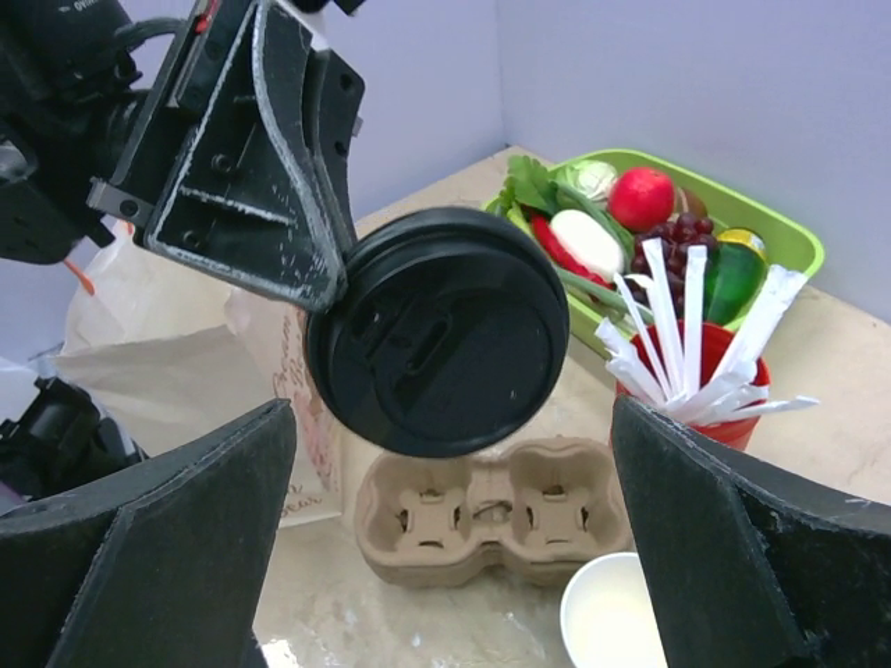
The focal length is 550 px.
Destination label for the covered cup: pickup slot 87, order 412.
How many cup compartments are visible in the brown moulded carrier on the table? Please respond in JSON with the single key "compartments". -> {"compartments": 2}
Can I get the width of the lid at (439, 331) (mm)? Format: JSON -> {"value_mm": 81}
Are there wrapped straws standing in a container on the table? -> Yes, several straws in white wrappers are standing in a container.
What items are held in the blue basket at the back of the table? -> The basket is green rather than blue, and it holds items that look like fruit and vegetables.
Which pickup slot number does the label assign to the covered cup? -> The label assigns the covered cup to pickup slot 87.
